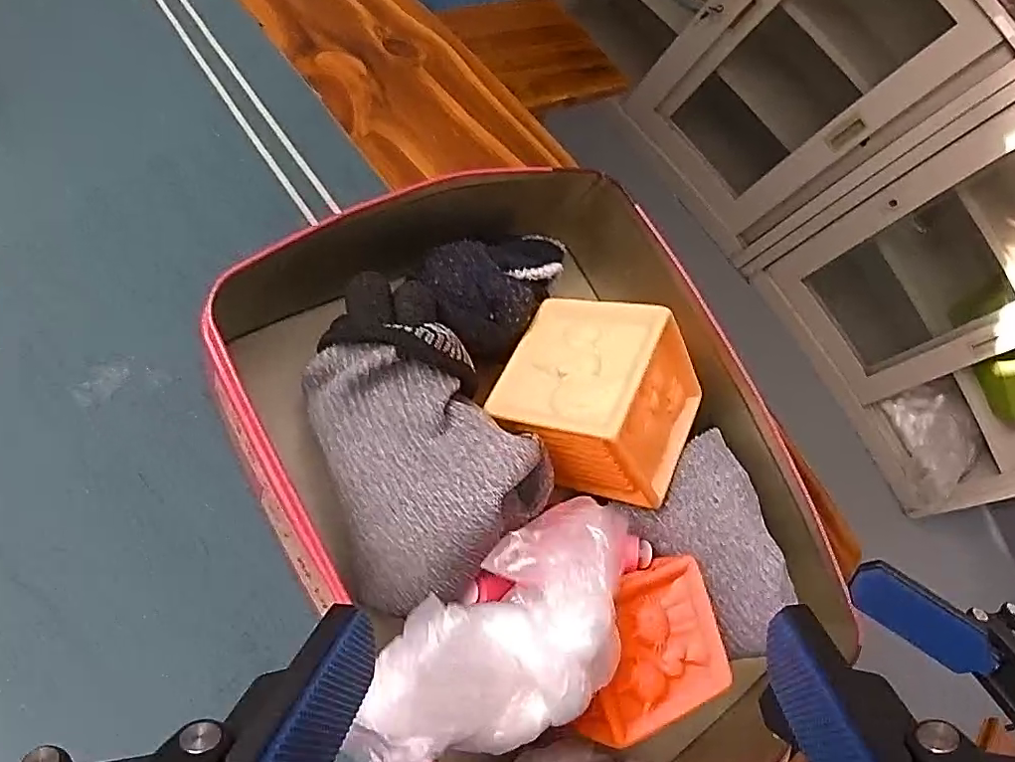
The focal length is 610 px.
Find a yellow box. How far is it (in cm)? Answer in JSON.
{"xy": [600, 378], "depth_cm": 19.9}
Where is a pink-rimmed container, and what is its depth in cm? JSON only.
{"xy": [263, 319], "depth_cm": 20.4}
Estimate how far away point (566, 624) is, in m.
0.161
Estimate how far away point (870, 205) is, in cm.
109.7
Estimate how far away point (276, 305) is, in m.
0.200
